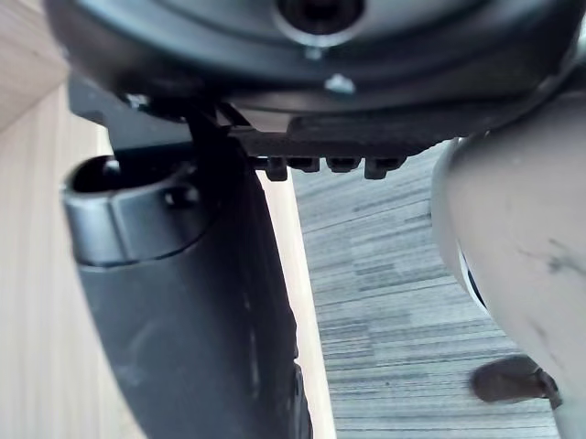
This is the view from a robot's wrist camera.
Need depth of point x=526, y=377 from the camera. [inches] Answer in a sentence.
Looking through the camera, point x=526, y=377 is about 18.7 in away.
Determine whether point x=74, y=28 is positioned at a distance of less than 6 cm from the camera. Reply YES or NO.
YES.
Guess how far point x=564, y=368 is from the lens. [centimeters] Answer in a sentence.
The camera sees point x=564, y=368 at a depth of 7.0 cm.
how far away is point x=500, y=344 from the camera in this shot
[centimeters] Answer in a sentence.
Along the camera's viewing axis, point x=500, y=344 is 52.4 cm out.
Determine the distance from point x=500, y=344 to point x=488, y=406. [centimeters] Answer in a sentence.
Going straight from point x=500, y=344 to point x=488, y=406 covers 11.9 cm.
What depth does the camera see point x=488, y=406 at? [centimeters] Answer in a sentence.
In this image, the depth of point x=488, y=406 is roughly 52.0 cm.
